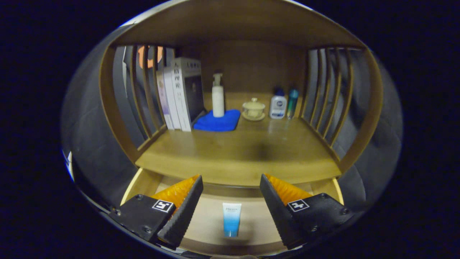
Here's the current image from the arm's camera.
**Question:** From the gripper camera's point of view, where exactly is the lidded cup? Please answer with x, y, z in cm using the axes x right, y down, z forward.
**Answer:** (6.9, -8.7, 38.8)

**Question:** Relative to the camera, where is the pump bottle? Axes are x right, y down, z forward; units are cm.
**Answer:** (-5.6, -15.2, 40.2)

